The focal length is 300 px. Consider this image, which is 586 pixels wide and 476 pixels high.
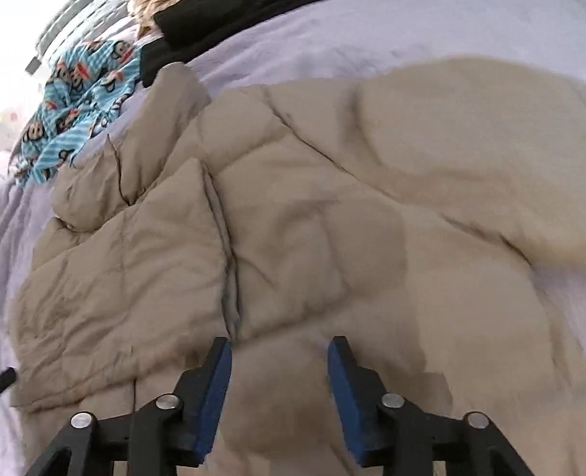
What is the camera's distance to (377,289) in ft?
0.411

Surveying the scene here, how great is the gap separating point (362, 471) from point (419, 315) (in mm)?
73

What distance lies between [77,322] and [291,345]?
0.622ft

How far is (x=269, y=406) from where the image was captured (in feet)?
0.408

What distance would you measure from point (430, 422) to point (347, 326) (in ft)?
0.204

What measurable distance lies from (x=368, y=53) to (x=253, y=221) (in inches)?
7.96

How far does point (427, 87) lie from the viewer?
0.155 m

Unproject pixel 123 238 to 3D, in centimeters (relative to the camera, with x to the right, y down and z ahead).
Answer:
(-13.2, -0.3, 20.6)

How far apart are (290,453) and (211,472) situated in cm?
5.1

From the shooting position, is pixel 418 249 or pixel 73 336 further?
pixel 73 336

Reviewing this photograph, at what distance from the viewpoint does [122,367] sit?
0.161m

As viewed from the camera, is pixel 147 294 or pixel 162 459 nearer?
pixel 162 459

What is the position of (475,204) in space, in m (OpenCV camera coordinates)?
(0.083, -0.017, 0.117)

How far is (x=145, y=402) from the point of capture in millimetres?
153

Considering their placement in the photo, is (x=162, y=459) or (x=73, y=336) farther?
(x=73, y=336)

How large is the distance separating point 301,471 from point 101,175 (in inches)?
11.46

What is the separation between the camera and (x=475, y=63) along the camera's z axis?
6.02 inches

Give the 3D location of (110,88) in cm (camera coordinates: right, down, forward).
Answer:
(-34.1, -30.0, 43.8)

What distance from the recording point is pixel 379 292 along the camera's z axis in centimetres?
12.4

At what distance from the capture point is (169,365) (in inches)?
6.08

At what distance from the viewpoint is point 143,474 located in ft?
0.141

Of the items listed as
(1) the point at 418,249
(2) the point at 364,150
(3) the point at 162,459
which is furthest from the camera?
(2) the point at 364,150

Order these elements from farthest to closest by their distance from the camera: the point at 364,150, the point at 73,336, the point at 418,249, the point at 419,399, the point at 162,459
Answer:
the point at 73,336
the point at 364,150
the point at 418,249
the point at 419,399
the point at 162,459
